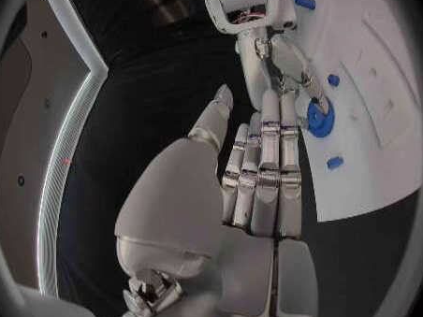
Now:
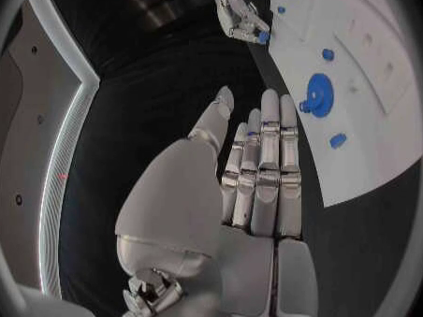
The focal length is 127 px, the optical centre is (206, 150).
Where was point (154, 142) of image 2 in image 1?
[159, 138]
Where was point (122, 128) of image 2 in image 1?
[127, 120]
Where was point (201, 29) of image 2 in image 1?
[212, 29]
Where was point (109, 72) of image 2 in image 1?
[117, 63]
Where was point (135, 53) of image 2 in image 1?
[144, 47]
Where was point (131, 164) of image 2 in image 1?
[134, 156]
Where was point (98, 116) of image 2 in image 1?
[104, 106]
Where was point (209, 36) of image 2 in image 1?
[219, 37]
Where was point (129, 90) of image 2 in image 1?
[137, 83]
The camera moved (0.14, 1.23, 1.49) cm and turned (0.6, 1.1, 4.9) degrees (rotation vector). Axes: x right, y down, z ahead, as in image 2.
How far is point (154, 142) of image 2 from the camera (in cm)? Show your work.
Same point in image 1: (159, 138)
Lens distortion: small
With the camera's turn undone = (159, 138) rotated by (-0.6, -1.1, -4.9) degrees = (155, 143)
Parallax in x = 155 − 154 = 1 px, too small to triangulate
Depth by eye ≈ 73.6 cm
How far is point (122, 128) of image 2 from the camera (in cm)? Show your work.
Same point in image 1: (127, 120)
Lens distortion: too large to triangulate
Depth by eye ≈ 82.9 cm
